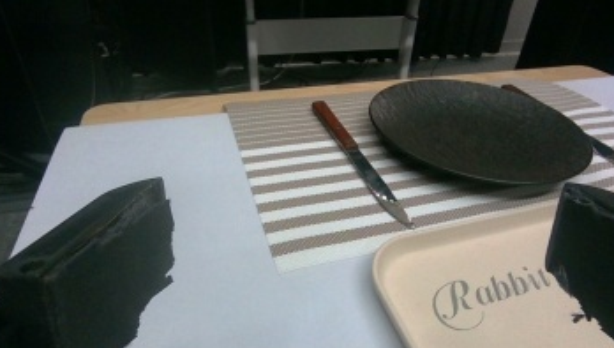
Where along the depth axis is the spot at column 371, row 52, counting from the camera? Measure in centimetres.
231.5 cm
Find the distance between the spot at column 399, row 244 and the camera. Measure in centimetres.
24.9 cm
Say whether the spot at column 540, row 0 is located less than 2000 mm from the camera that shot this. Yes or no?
yes
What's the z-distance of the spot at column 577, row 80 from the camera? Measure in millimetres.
543 mm
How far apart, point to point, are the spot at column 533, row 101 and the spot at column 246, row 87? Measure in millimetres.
1737 mm
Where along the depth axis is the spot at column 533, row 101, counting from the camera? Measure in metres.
0.415 m
